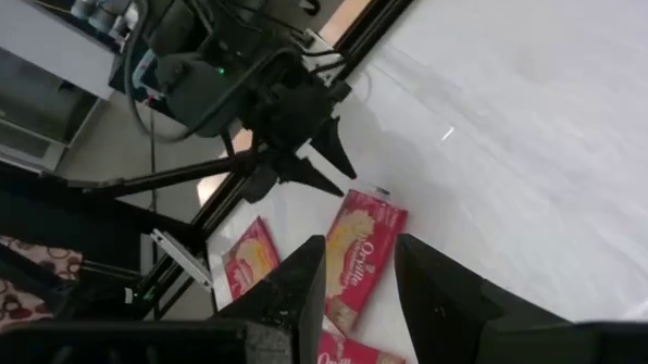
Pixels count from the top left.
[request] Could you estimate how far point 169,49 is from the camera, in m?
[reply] Roughly 0.358 m.
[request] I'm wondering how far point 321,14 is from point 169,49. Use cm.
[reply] Around 237.9 cm, point to point.
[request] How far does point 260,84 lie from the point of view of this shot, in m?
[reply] Its depth is about 0.358 m.
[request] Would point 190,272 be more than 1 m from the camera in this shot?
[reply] No
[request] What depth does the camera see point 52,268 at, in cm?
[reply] Roughly 217.6 cm from the viewpoint.
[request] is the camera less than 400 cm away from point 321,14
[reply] Yes
